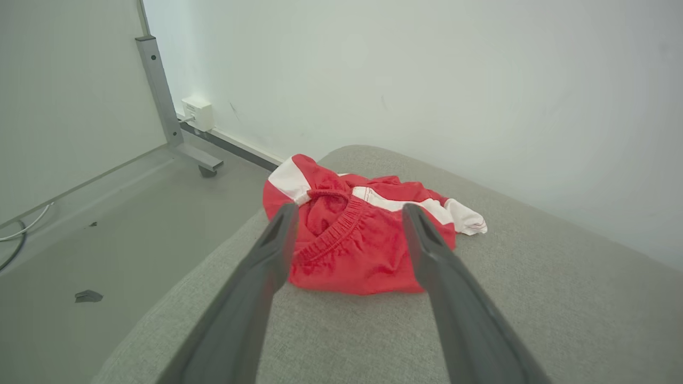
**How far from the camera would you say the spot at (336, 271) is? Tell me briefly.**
That's 20.2 centimetres.

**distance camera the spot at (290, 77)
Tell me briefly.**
Approximately 63.9 centimetres.

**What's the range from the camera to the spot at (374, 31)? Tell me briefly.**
About 50.8 centimetres from the camera.

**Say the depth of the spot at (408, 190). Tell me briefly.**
27.8 centimetres from the camera.

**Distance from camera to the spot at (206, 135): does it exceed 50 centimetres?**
Yep

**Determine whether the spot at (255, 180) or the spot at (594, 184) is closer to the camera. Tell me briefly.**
The spot at (594, 184), I think.

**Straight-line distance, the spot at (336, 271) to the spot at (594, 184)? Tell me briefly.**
Around 56.2 centimetres.

